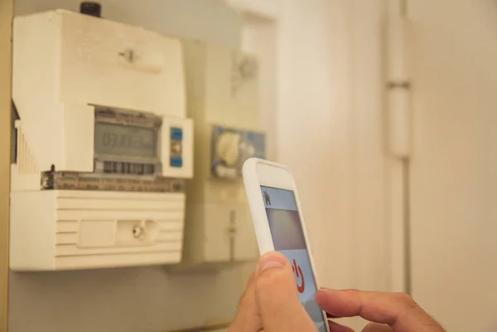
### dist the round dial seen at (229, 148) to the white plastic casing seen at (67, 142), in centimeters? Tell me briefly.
About 23.0 centimeters apart.

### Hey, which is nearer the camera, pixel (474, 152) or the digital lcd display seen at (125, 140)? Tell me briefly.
The digital lcd display seen at (125, 140), I think.

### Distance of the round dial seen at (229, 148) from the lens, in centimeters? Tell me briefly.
105.2 centimeters.

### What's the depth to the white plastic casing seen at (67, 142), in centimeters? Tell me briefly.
It's about 87.8 centimeters away.

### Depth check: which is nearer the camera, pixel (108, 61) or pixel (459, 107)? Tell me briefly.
Pixel (108, 61) is closer.

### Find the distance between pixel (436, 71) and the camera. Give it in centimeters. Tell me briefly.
Its depth is about 120.3 centimeters.

